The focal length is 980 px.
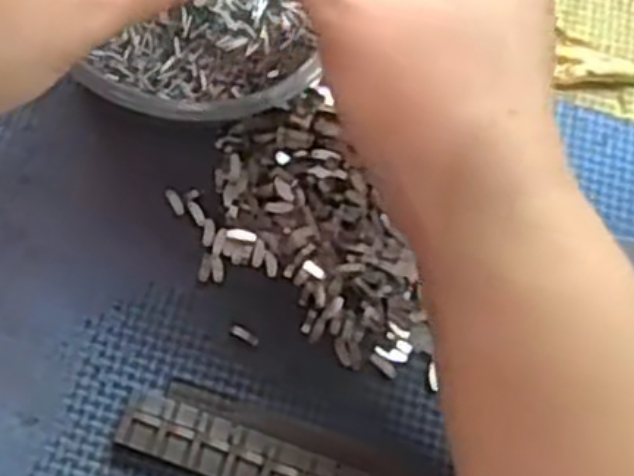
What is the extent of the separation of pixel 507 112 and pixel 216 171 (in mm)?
126

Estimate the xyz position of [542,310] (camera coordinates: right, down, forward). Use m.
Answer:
(0.053, 0.017, 0.257)

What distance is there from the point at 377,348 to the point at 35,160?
13.7 centimetres

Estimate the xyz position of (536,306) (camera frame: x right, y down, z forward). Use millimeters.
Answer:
(52, 16, 258)

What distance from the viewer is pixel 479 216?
0.845ft

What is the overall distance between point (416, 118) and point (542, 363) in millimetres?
68

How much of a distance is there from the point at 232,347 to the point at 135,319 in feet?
0.112

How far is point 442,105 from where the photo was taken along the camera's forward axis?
0.832 feet

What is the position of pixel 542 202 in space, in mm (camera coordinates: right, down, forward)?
(52, -9, 254)

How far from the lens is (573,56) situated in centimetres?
40.2

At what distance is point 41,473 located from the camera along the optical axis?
0.992 feet

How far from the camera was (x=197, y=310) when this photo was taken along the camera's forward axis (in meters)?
0.334

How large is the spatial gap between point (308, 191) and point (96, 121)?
0.081m

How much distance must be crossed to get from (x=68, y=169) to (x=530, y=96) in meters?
0.165

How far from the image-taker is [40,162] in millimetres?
342

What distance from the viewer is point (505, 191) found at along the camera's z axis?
0.254 meters

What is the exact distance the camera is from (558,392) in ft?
0.854

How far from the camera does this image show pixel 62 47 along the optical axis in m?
0.251
